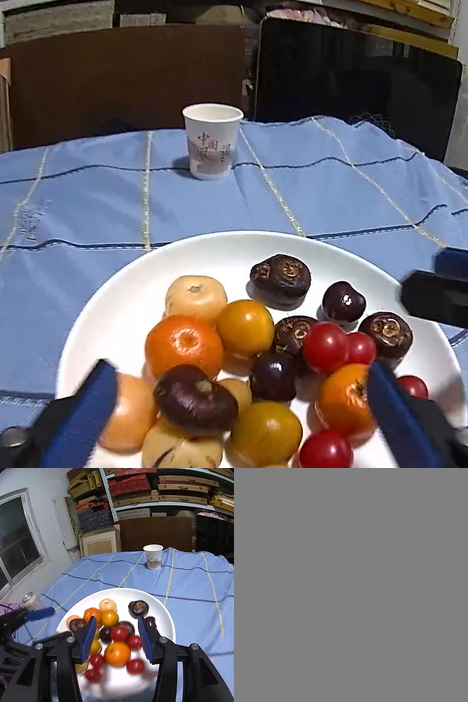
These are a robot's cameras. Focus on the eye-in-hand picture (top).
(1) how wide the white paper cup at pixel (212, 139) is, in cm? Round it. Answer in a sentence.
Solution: The width of the white paper cup at pixel (212, 139) is 6 cm.
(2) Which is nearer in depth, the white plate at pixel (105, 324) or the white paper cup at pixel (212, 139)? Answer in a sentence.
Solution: When the white plate at pixel (105, 324) and the white paper cup at pixel (212, 139) are compared by distance to the camera, the closer is the white plate.
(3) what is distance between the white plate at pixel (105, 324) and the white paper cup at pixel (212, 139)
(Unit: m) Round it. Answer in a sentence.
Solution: The white plate at pixel (105, 324) and the white paper cup at pixel (212, 139) are 0.26 m apart.
